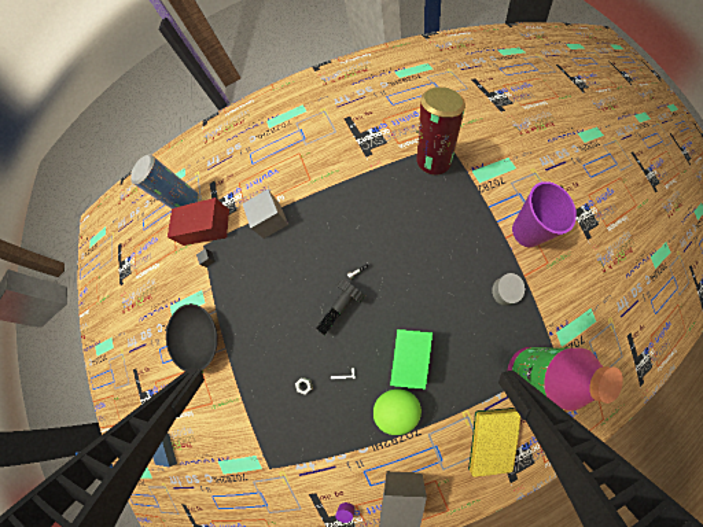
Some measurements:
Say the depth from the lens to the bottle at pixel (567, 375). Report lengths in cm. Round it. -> roughly 19 centimeters
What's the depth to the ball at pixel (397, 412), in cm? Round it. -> roughly 28 centimeters
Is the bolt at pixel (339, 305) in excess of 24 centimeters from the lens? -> yes
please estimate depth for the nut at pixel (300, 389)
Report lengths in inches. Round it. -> roughly 14 inches
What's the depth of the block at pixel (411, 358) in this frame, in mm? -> roughly 301 millimeters
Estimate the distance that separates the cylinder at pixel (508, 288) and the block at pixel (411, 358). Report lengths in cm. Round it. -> roughly 15 centimeters
